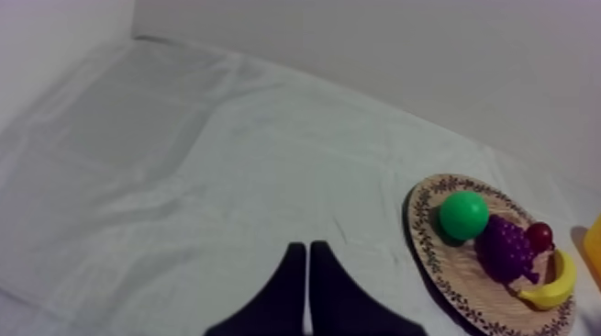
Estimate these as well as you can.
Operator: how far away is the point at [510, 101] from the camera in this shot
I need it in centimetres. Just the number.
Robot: 61.1
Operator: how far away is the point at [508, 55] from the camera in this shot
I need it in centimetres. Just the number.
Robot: 56.3
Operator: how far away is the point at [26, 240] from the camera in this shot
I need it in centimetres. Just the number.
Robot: 27.3
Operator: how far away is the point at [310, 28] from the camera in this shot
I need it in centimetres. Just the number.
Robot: 61.9
